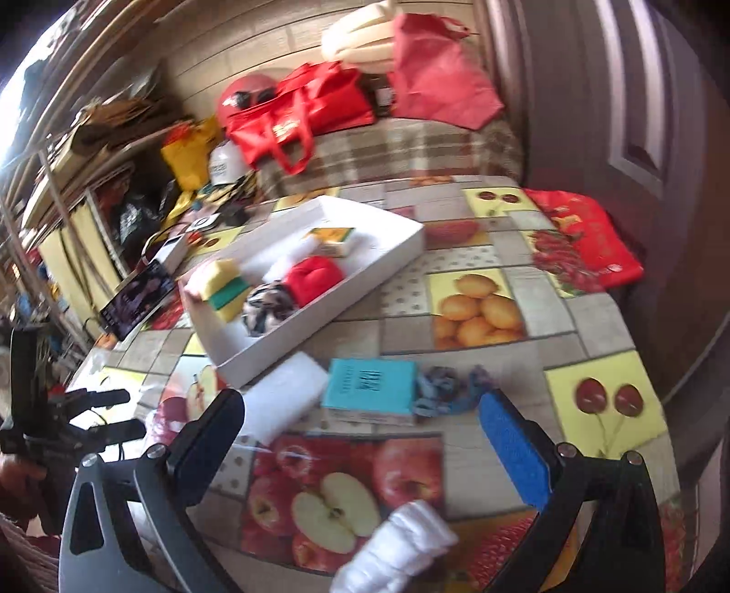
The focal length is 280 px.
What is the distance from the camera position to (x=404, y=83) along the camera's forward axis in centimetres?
49.4

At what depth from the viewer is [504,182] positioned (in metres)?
0.487

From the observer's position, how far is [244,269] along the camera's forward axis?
423mm

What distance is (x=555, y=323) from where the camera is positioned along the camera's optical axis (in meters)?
0.240

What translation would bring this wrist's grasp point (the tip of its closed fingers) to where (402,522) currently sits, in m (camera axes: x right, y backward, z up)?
(0.023, -0.001, -0.089)

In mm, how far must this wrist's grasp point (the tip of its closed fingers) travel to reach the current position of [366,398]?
82

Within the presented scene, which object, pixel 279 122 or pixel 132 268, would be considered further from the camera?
pixel 132 268

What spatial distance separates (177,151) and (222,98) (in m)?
0.232

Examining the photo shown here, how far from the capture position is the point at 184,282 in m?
0.384

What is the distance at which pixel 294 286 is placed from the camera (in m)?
0.289

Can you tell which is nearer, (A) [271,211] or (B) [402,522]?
(B) [402,522]

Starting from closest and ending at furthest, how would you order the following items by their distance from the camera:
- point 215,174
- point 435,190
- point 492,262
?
point 492,262 < point 435,190 < point 215,174

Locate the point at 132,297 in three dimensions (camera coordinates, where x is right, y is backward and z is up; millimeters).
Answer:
(-399, -369, 22)

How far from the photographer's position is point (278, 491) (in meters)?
0.184

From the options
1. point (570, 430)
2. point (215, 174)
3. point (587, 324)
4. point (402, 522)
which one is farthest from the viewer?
point (215, 174)

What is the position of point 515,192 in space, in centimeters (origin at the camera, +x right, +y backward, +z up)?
(29.6, -45.1, 22.6)

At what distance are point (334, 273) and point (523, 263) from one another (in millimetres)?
236

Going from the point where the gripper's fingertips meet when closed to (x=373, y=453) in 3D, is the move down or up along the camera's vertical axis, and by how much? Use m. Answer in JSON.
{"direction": "down", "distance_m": 0.075}

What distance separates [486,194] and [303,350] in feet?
1.408

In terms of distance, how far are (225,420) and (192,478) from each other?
1.13 inches

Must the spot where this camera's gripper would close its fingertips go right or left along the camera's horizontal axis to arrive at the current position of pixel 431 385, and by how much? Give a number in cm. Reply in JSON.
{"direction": "right", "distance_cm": 4.9}

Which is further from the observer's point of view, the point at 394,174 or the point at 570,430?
the point at 394,174

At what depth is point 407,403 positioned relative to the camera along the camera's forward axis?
7.77 inches

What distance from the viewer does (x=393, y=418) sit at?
20.1cm

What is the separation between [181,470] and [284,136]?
0.745m

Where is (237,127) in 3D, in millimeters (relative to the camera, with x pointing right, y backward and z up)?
(-351, -620, 515)

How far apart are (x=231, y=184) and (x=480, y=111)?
77.9 cm
